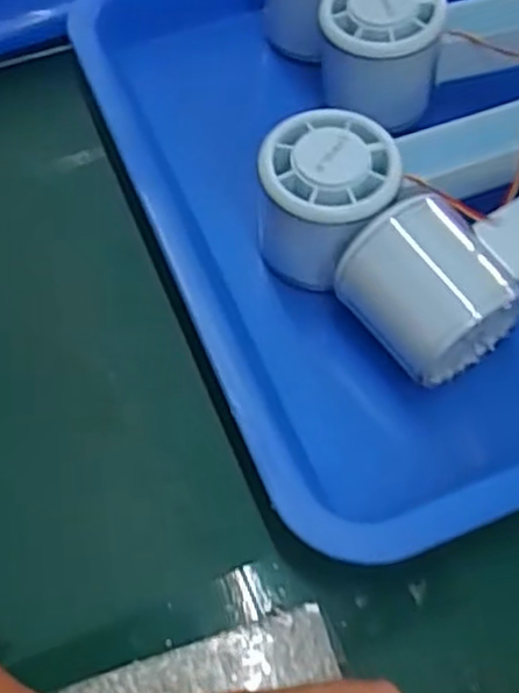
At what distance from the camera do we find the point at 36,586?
294mm

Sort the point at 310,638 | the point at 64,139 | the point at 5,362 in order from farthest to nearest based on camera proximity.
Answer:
the point at 64,139 > the point at 5,362 > the point at 310,638

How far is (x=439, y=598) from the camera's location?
0.298m

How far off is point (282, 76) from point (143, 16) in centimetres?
8.5

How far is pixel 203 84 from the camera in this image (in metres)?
0.450

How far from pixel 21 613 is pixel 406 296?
0.606 ft

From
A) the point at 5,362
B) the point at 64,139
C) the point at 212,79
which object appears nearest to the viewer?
the point at 5,362

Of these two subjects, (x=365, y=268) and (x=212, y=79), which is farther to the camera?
(x=212, y=79)

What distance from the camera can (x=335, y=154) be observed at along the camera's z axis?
31.7 cm

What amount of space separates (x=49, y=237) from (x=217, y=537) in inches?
6.51

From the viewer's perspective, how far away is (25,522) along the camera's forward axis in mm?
302

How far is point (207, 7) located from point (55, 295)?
0.628ft

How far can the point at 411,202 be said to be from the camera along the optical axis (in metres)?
0.308

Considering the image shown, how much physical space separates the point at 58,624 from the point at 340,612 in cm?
10.3

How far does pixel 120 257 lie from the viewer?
0.362 meters

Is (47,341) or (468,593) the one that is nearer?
(468,593)

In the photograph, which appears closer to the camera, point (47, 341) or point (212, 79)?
point (47, 341)

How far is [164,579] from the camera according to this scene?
0.975 feet

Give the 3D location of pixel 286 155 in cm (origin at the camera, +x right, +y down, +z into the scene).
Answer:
(1.1, -7.8, 32.5)

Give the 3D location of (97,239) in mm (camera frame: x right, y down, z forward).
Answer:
(-76, -50, 371)

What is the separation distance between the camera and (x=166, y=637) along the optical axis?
289 mm

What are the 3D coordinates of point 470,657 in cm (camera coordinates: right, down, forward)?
(7.5, 11.1, 28.8)

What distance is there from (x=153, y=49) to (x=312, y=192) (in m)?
0.175
